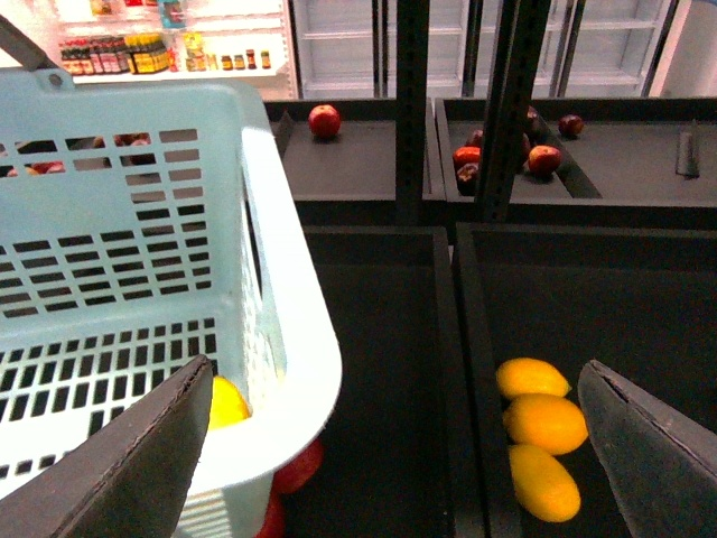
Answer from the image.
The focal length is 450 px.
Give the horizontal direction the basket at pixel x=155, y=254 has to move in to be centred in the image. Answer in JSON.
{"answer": "right"}
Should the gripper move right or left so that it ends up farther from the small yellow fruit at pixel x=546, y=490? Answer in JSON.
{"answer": "left"}
